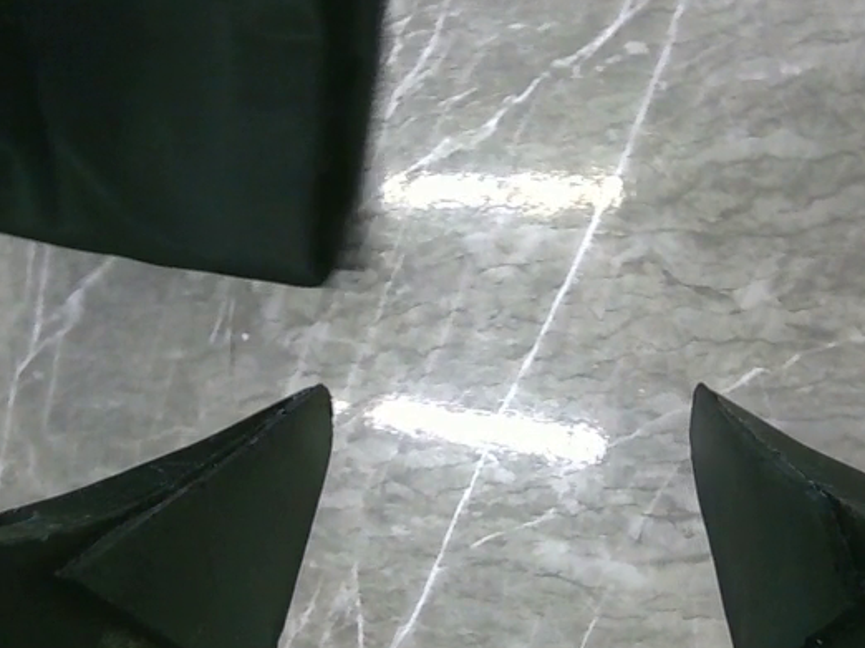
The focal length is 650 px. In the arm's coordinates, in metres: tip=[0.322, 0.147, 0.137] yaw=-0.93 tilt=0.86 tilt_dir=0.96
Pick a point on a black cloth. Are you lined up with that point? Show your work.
Black cloth: pixel (179, 75)
Where the gripper would land, going straight down: (625, 348)
Gap right in the picture ≈ -0.220 m
Gap up in the picture ≈ 0.128 m
Picture right, in the arm's axes = (cos(yaw), sin(yaw)) = (cos(-0.93), sin(-0.93)) = (0.598, -0.802)
Picture up, in the arm's axes = (-sin(yaw), cos(yaw)) = (0.802, 0.598)
Move = gap right · picture right + gap up · picture up = -0.220 · (0.598, -0.802) + 0.128 · (0.802, 0.598) = (-0.029, 0.253) m
Goal = tip + move = (0.322, 0.147) + (-0.029, 0.253) = (0.293, 0.400) m
Distance to move = √((-0.029)² + 0.253²) = 0.255 m
Lined up (within 0.02 m)? 0.255 ≥ 0.02, so no
